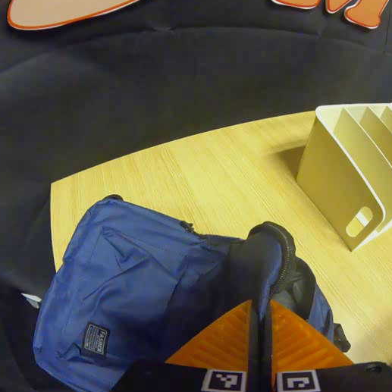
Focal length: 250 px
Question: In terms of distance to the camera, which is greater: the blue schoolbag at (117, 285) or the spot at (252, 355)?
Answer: blue schoolbag at (117, 285)

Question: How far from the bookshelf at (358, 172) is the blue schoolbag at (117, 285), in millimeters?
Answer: 422

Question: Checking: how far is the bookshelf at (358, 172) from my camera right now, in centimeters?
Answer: 33.3

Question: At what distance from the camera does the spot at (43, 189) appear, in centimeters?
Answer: 53.5

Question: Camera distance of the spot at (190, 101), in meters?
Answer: 0.525

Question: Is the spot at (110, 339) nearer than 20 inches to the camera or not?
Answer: Yes

